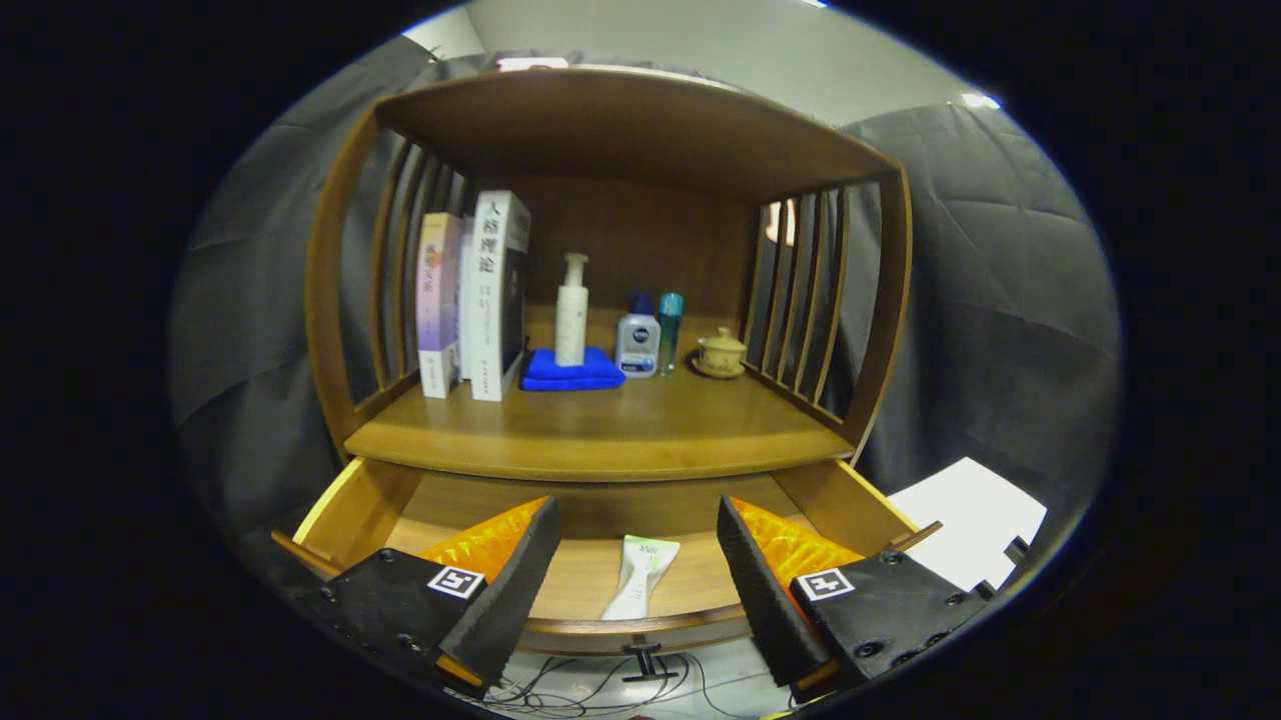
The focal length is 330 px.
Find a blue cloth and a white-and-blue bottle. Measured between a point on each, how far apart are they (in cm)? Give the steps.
Blue cloth: at (593, 376), depth ~ 42.4 cm
White-and-blue bottle: at (637, 326), depth ~ 45.6 cm
Gap in the image plane ~ 9.8 cm
Depth gap = 45.6 - 42.4 = 3.2 cm
Total distance = sqrt(gap in the image plane**2 + depth gap**2) = sqrt(9.8**2 + 3.2**2) = 10.3 cm
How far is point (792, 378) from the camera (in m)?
0.46
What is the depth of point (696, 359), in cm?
56.3
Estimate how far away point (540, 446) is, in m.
0.27
